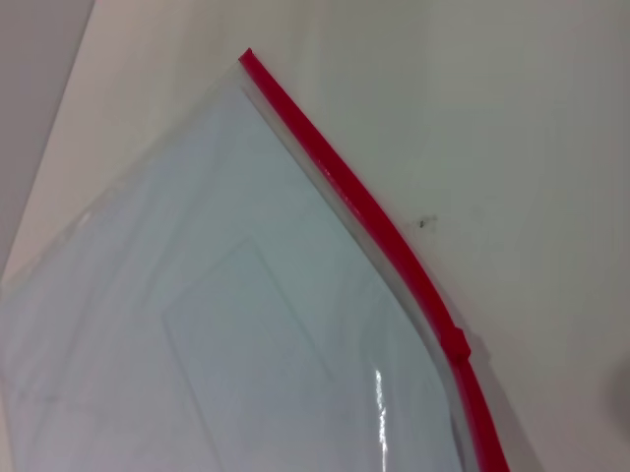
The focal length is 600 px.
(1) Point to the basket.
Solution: Basket not found.
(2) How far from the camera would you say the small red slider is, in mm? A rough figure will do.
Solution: Approx. 226 mm.
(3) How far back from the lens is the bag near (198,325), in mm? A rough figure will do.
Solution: Approx. 305 mm.
